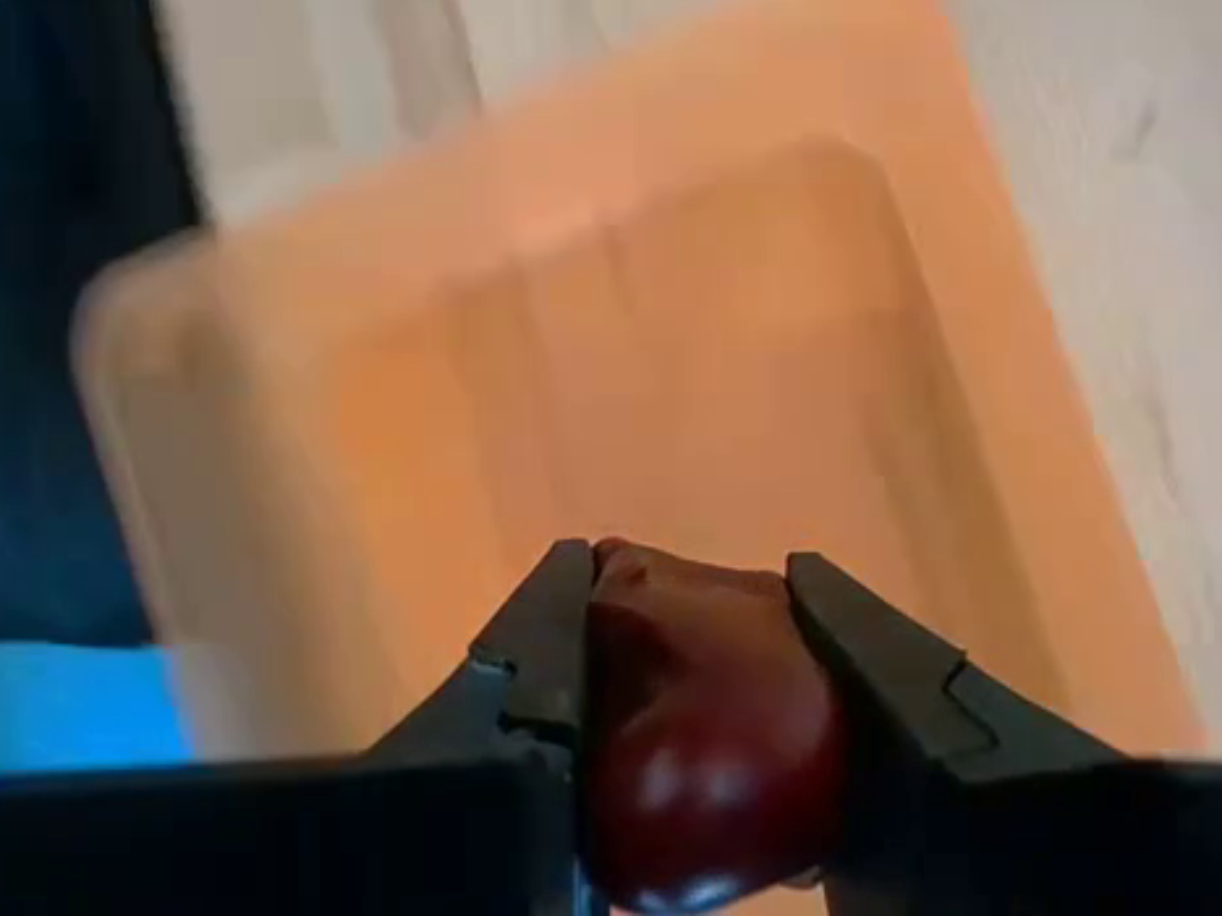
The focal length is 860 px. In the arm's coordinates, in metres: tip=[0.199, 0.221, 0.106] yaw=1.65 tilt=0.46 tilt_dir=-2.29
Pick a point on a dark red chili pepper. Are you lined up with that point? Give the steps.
Dark red chili pepper: at (697, 734)
Where the gripper would land: (714, 586)
Error right in the picture ≈ 0.008 m
Error up in the picture ≈ -0.004 m
Picture right, in the arm's axes = (cos(yaw), sin(yaw)) = (cos(1.65), sin(1.65)) = (-0.079, 0.997)
Picture up, in the arm's axes = (-sin(yaw), cos(yaw)) = (-0.997, -0.079)
Move = error right · picture right + error up · picture up = 0.008 · (-0.079, 0.997) + (-0.004) · (-0.997, -0.079) = (0.003, 0.008) m
New position = tip + move = (0.199, 0.221) + (0.003, 0.008) = (0.202, 0.229) m
Length of the move = √(0.003² + 0.008²) = 0.009 m
Lined up (within 0.02 m)? 0.009 < 0.02, so yes
